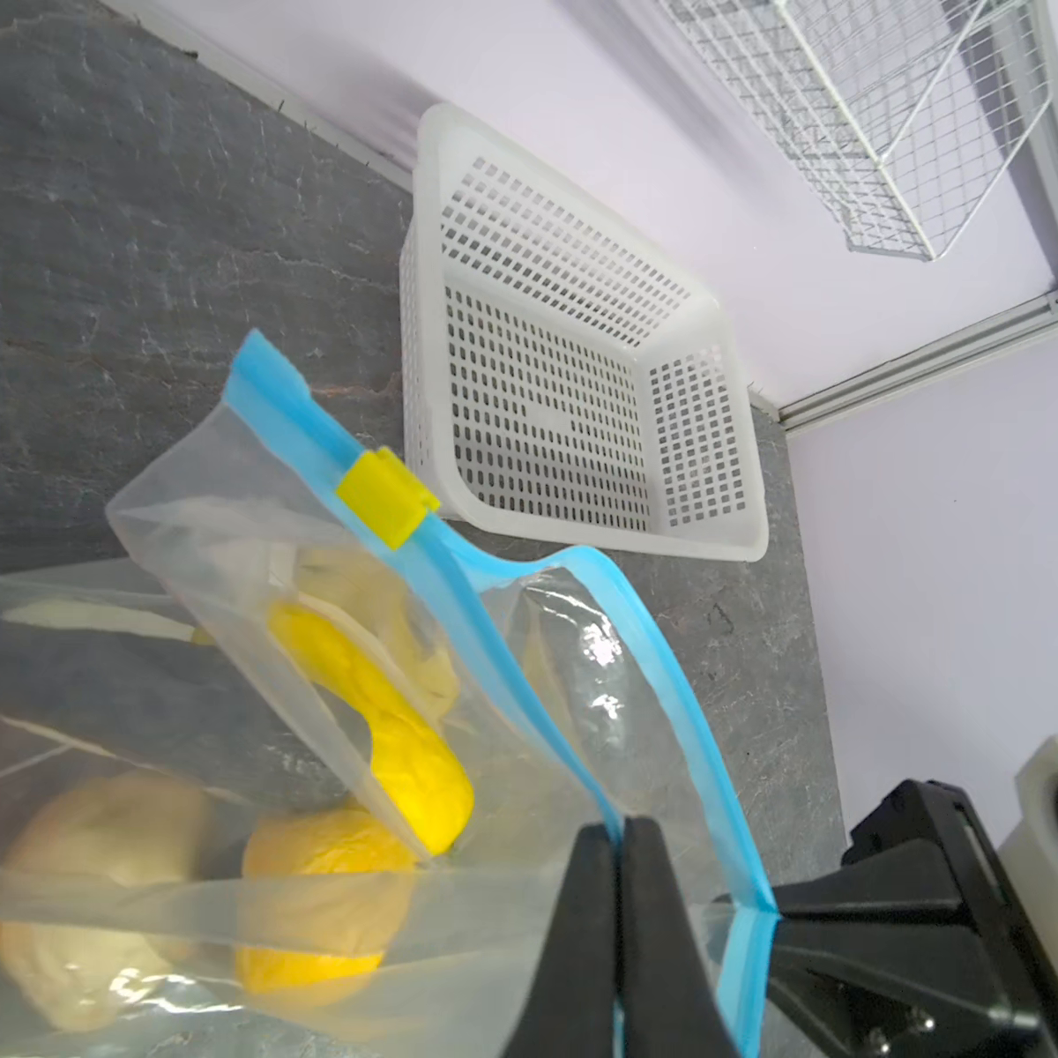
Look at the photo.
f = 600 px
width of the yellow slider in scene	1.4 centimetres
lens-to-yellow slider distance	9.9 centimetres
